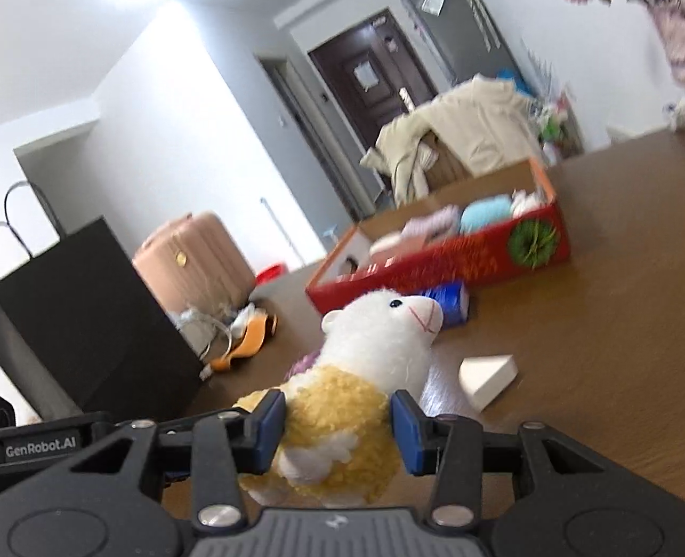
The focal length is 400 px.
Operator: How long would a straight line from the point at x=426, y=492 to the point at x=239, y=97 be in m?
Robot: 3.18 meters
Operator: Depth reading at the point at x=346, y=31 in m?
Robot: 4.23 meters
Operator: Tell me the distance from the viewpoint to the point at x=239, y=97. Report lengths in m.
Robot: 2.85 meters
